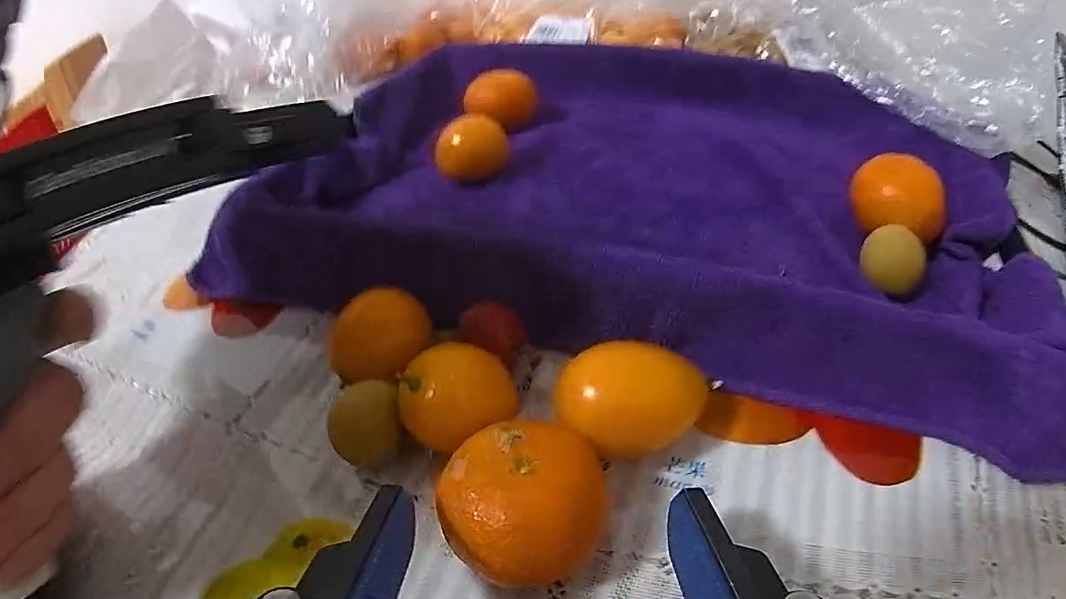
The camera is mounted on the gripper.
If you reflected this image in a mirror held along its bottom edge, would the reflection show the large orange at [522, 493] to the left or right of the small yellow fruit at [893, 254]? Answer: left
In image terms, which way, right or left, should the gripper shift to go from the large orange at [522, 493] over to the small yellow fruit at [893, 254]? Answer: right
